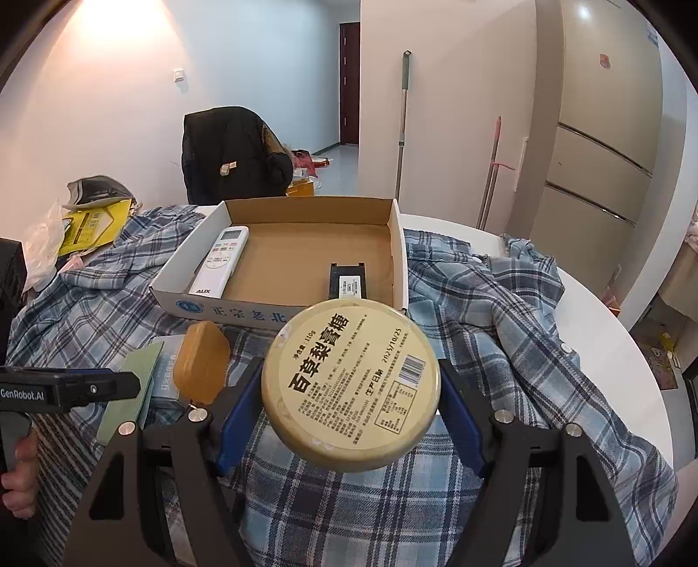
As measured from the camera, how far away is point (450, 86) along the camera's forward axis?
39.57 inches

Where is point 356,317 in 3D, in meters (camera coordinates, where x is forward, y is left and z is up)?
(0.107, -0.004, -0.011)

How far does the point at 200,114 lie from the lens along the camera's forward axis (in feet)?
3.40

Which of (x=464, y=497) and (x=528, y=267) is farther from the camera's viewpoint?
(x=528, y=267)

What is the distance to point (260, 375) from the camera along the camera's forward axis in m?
0.10

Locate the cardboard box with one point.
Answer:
(395, 244)

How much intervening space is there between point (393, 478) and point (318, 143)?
3.90 m

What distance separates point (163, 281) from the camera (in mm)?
229

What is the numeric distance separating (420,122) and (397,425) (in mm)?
1517

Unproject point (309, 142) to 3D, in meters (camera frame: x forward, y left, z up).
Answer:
(3.104, 0.502, 1.942)

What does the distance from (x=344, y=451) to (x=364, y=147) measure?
161.3 centimetres

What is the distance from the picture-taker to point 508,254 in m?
0.32

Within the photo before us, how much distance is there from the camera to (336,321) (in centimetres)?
10.5

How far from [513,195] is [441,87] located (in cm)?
71.6

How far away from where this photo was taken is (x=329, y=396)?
0.09 metres

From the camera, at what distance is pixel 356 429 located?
0.08m

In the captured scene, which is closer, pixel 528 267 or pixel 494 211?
pixel 528 267

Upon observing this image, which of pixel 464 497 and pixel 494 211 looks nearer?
pixel 464 497
